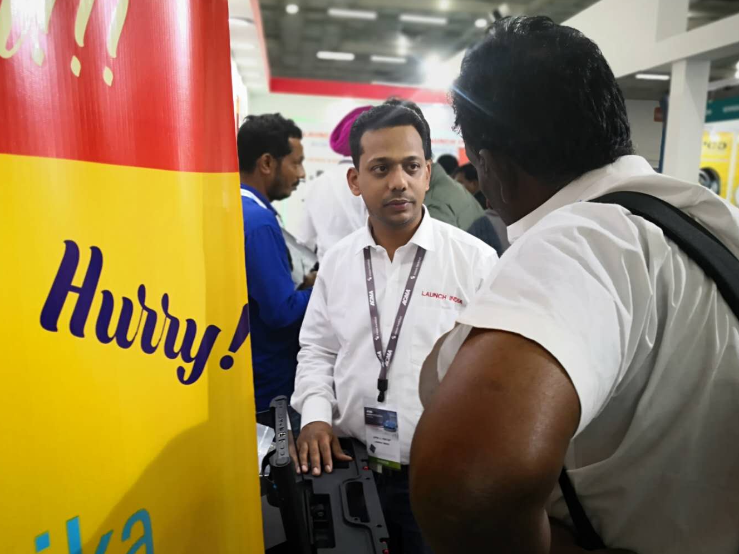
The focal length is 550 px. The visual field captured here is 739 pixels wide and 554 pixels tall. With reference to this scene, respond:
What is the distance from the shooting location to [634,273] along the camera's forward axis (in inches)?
21.2

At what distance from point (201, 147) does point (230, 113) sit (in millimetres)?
79

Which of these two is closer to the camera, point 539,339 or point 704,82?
point 539,339

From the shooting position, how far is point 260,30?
15.3ft

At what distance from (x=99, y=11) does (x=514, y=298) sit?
24.6 inches

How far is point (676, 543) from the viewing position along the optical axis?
0.64 meters

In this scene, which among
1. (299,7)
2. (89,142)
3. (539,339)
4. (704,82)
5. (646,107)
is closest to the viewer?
(539,339)

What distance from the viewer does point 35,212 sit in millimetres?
659

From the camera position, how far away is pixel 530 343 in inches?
19.1

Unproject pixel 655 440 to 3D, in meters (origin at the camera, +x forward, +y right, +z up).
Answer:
(0.61, 0.32, -0.18)

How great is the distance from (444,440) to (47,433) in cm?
51

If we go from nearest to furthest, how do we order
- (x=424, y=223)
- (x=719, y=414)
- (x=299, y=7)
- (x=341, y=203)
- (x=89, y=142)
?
(x=719, y=414) → (x=89, y=142) → (x=424, y=223) → (x=341, y=203) → (x=299, y=7)

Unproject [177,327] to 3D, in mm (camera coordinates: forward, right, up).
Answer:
(808, -283, -75)

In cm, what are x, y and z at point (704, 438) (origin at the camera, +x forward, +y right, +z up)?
(60, 37, -18)

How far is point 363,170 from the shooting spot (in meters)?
1.63

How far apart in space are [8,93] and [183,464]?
552 mm

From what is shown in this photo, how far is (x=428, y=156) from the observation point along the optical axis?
5.57 ft

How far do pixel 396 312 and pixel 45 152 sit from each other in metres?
0.89

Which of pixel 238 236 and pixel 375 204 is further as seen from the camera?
pixel 375 204

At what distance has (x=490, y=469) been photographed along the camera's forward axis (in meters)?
0.46

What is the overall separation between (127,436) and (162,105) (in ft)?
1.52

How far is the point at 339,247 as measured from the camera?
1612 mm

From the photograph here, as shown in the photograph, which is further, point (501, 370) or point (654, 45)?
point (654, 45)
